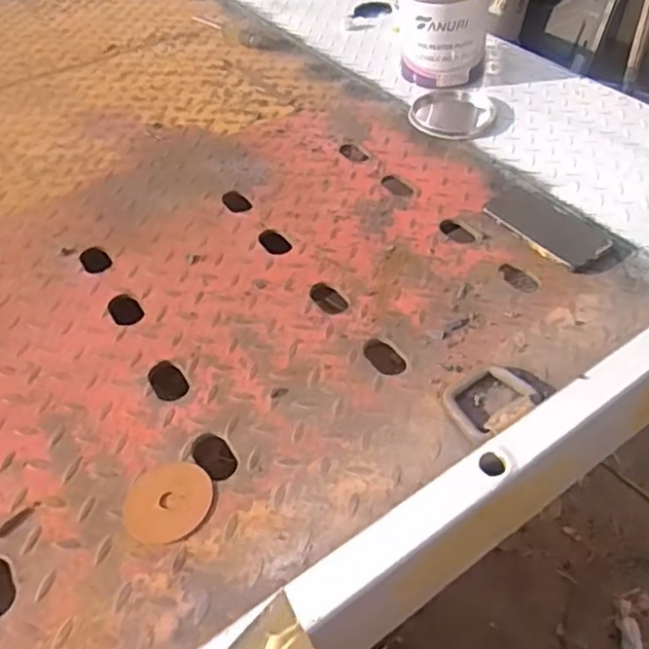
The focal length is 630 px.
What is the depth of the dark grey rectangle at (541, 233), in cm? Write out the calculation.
Endpoints: (495, 195), (601, 257)
Physical size ≈ 15.8 cm
Size in pixels = sqrt((601 - 495)^2 + (257 - 195)^2) = 123 px
Depth = focal length * physical size / size in pixels = 630 * 15.8 / 123 = 80.9 cm
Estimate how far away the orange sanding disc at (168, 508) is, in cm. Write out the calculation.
Endpoints: (124, 503), (212, 503)
Physical size ≈ 7.8 cm
Size in pixels = 212 - 124 = 88 px
Depth = focal length * physical size / size in pixels = 630 * 7.8 / 88 = 55.8 cm
